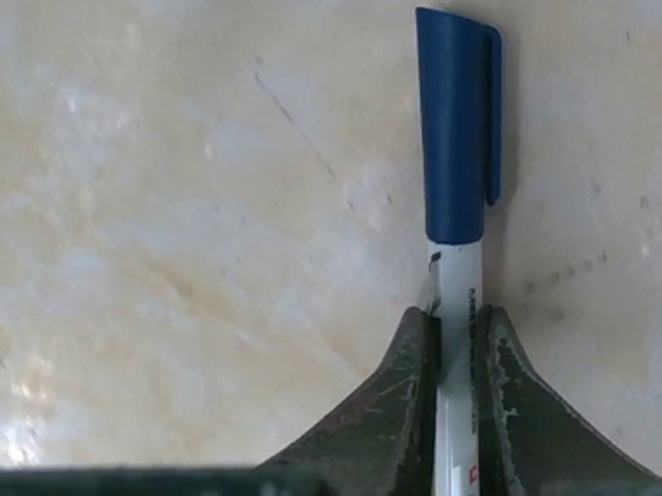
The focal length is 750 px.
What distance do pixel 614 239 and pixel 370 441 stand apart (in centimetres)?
7.8

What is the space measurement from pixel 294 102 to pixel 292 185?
1.6 cm

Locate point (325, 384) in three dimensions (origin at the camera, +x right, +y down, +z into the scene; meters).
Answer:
(0.000, 0.029, 0.163)

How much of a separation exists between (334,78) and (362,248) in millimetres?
34

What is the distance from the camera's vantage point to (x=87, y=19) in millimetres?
153

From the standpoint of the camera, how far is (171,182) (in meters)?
0.16

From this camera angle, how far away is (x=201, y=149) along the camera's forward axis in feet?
0.51

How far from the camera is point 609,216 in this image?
0.14m

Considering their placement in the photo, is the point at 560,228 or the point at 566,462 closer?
the point at 566,462

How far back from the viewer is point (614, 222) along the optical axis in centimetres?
13.6

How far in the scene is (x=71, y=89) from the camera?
15.8 centimetres

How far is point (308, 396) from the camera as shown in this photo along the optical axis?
165 mm

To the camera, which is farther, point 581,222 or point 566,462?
point 581,222

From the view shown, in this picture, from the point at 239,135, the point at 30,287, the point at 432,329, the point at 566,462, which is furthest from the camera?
the point at 30,287

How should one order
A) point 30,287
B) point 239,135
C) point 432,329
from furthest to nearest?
point 30,287 > point 239,135 > point 432,329

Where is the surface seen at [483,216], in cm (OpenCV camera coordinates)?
(2.8, -0.6, 13.6)

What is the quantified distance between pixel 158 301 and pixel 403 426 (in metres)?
0.09

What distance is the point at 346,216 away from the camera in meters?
0.15

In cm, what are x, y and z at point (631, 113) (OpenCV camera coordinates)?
(5.5, -2.5, 12.9)

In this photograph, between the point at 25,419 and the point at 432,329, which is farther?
the point at 25,419

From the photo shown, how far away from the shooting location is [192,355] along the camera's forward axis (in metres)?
0.17

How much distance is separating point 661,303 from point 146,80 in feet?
0.36
